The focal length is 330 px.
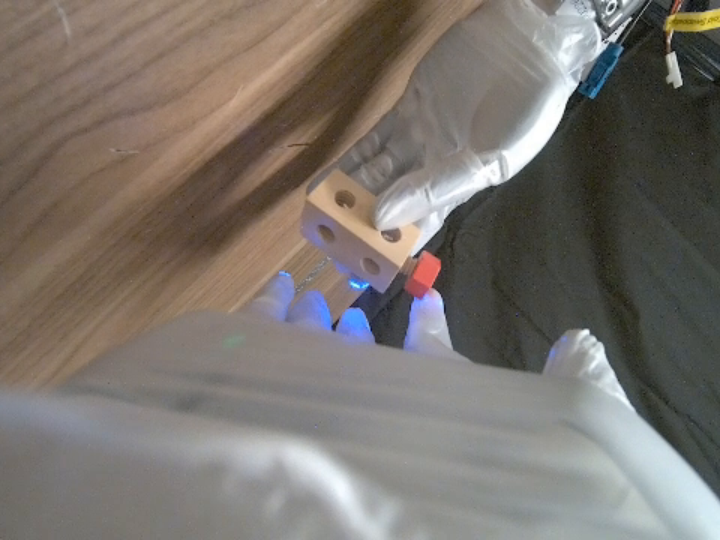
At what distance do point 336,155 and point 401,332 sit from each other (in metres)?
0.432

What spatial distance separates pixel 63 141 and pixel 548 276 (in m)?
0.748

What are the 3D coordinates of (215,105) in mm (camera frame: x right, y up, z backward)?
(-78, 83, -197)

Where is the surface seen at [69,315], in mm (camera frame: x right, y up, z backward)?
(-172, -26, -220)

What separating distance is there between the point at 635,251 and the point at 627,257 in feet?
0.075

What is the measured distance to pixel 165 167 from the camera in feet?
0.657

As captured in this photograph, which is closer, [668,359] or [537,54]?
[537,54]

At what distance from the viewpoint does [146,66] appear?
16.2cm

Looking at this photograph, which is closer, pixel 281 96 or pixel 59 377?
pixel 281 96

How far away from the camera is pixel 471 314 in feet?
2.217

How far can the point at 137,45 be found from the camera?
15.5 centimetres

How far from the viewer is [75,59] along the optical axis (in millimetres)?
144

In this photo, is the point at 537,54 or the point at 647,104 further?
the point at 647,104

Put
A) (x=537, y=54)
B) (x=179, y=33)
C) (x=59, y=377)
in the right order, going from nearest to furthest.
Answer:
(x=179, y=33)
(x=537, y=54)
(x=59, y=377)

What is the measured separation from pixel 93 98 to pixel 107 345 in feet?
0.560

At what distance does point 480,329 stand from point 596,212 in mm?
370

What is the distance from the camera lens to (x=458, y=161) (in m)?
0.191

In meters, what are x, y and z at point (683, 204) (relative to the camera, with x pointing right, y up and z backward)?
(0.740, 0.139, -0.687)

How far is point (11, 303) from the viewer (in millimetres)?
190

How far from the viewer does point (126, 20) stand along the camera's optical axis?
0.146 metres

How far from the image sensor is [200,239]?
0.839 feet

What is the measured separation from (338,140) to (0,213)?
0.206 meters

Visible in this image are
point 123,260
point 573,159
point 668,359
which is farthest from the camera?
point 573,159
